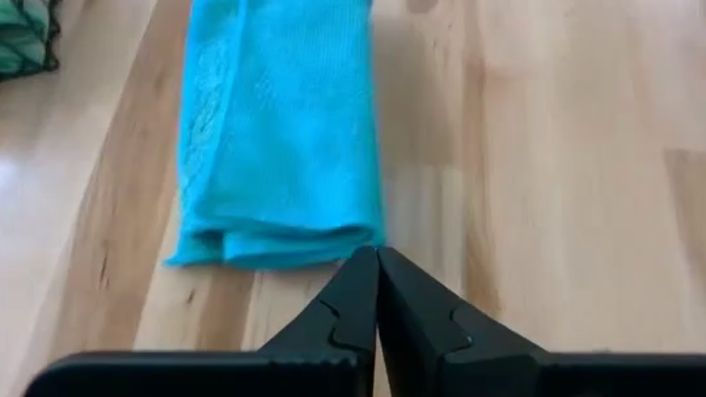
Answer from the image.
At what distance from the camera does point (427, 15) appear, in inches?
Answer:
9.5
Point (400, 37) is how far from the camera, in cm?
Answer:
23.5
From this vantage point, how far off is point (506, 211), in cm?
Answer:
19.5
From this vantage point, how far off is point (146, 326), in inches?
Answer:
7.0
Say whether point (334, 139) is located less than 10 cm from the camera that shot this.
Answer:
No.
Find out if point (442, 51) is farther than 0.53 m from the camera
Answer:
No.
